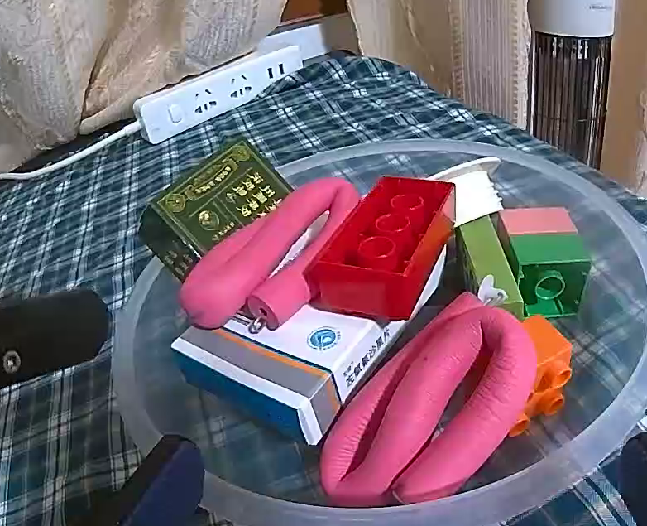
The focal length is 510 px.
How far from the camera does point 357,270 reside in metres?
0.163

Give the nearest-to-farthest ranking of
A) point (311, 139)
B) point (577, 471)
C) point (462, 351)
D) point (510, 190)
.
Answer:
point (577, 471) → point (462, 351) → point (510, 190) → point (311, 139)

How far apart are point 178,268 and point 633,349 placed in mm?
190

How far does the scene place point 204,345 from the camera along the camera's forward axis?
0.177 meters

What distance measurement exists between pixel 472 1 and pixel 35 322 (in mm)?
545

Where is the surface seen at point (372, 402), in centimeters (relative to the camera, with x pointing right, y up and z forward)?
(1.5, -4.3, 15.5)

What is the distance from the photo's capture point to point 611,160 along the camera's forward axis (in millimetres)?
799

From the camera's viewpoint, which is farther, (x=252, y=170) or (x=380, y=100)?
(x=380, y=100)

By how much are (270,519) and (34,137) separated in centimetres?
54.4

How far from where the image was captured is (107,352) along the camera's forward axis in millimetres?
247

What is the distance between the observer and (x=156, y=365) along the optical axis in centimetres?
20.5

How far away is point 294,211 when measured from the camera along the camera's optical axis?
0.200 meters

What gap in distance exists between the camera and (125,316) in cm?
21.1

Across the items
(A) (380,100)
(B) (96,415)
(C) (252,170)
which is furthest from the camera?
(A) (380,100)

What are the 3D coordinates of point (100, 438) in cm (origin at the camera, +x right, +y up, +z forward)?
(-10.0, -7.4, 20.0)

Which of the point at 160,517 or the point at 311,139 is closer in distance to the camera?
the point at 160,517

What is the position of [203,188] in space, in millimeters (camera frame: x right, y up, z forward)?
(-55, 34, 226)

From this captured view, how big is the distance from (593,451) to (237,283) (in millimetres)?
126

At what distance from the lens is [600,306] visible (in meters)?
0.199

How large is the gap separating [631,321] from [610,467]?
62mm

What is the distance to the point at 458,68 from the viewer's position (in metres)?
0.563

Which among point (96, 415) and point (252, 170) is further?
point (252, 170)

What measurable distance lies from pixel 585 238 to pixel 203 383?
0.183 meters
